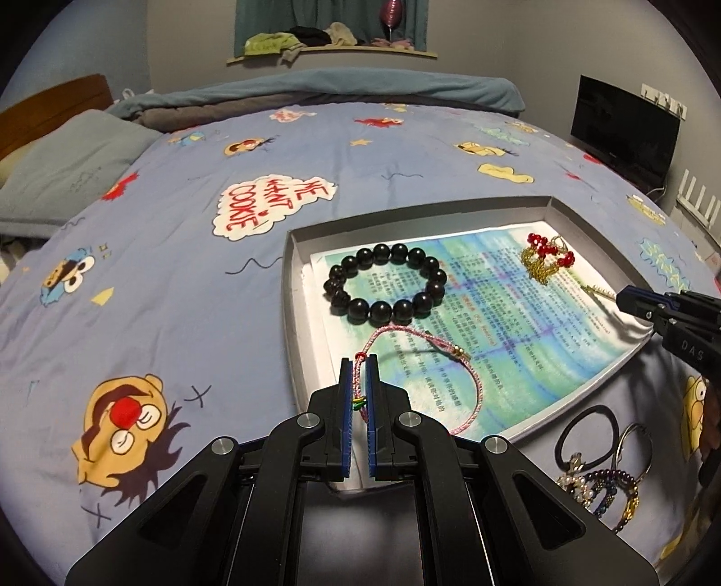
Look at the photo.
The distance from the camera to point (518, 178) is 37.1 cm.
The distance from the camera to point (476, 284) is 20.9 cm.
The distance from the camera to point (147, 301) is 19.5 cm.
